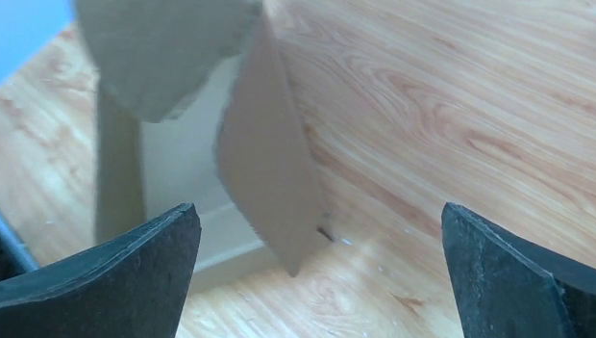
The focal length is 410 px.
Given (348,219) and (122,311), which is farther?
(348,219)

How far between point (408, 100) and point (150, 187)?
0.925 ft

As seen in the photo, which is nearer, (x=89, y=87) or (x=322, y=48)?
(x=322, y=48)

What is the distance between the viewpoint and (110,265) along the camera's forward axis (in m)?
0.093

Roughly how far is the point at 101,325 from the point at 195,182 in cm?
34.7

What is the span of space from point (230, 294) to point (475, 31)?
0.360 m

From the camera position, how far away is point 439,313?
1.048 feet

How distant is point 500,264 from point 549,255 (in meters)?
0.011

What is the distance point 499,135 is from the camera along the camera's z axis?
369mm

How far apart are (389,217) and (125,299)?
11.46 inches

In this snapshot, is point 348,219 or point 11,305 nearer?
point 11,305

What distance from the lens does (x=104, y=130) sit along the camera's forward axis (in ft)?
1.387

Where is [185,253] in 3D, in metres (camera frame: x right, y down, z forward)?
(-0.037, 0.028, 0.139)

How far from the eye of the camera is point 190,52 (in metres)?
0.137

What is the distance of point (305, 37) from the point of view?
0.479 meters

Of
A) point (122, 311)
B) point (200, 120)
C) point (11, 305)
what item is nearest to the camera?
point (11, 305)

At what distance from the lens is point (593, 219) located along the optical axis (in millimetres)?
318

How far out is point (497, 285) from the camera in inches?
3.91

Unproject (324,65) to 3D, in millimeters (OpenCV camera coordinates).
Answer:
(30, -114, 454)

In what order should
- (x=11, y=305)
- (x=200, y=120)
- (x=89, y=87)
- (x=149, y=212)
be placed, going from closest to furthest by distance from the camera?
(x=11, y=305) → (x=149, y=212) → (x=200, y=120) → (x=89, y=87)

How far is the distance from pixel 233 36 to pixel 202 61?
0.013 meters

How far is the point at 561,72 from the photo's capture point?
1.243ft

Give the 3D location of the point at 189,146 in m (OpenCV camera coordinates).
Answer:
(-0.116, -0.024, 0.452)
